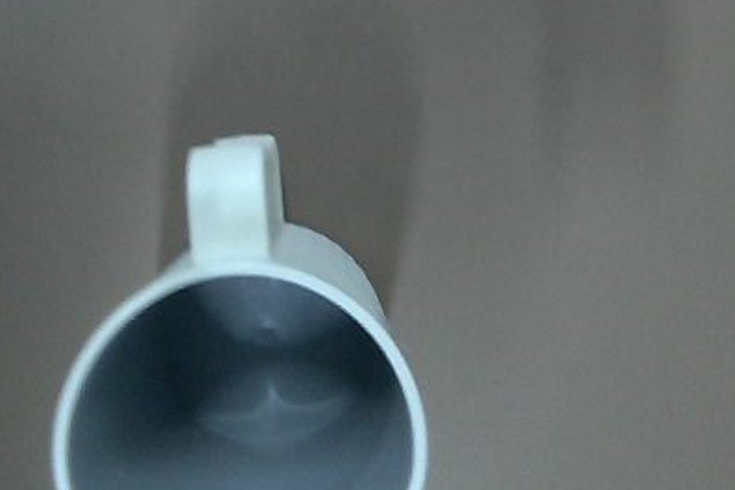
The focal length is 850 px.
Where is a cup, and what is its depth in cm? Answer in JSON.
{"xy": [240, 428], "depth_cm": 28.7}
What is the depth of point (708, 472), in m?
0.291
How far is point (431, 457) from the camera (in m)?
0.293
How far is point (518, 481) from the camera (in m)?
0.290
